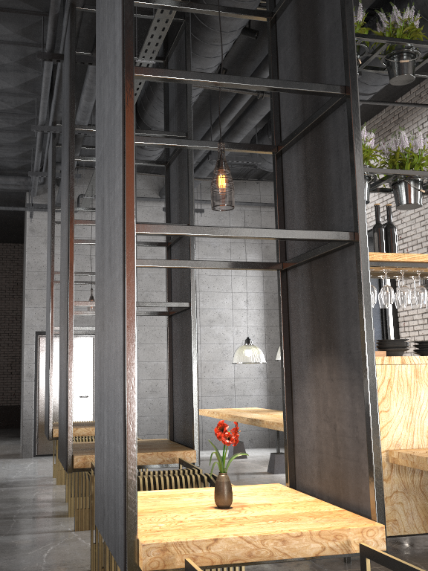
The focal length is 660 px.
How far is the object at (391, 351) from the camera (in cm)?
526.8
